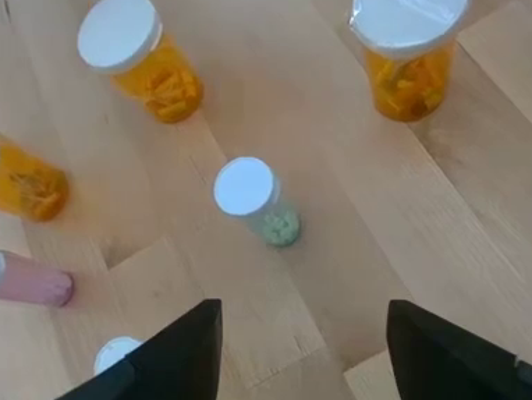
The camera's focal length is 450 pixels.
Scanning the image from left to right, is the bottle @ x=128, y=48 passed before the white cap @ x=403, y=20?

Yes.

If I'm looking into the lens and want the bottle @ x=128, y=48 moved next to the white cap @ x=403, y=20, do I move it to my right or left?

Left.

